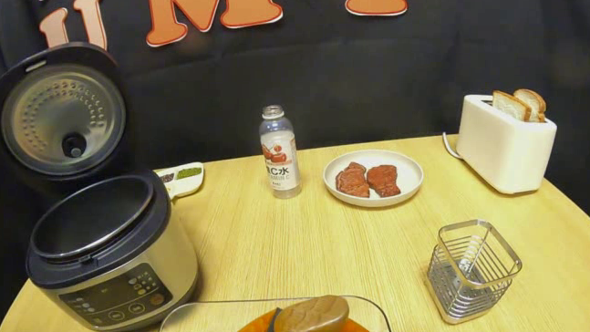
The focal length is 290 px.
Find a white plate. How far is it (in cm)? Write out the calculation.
Pixel: (370, 157)
Edge pixels: (323, 178), (422, 178)
Apparent span = 422 − 323 = 99 px
Real span ≈ 20.5 cm
Depth = focal length × real span ÷ apparent span = 290 × 20.5 ÷ 99 = 60.1 cm
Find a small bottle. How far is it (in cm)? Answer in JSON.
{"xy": [277, 132], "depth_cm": 51.2}
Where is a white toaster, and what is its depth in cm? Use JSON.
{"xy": [503, 143], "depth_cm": 43.7}
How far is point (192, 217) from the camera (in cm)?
55.7
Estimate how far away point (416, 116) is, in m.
0.743
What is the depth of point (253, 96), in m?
0.722
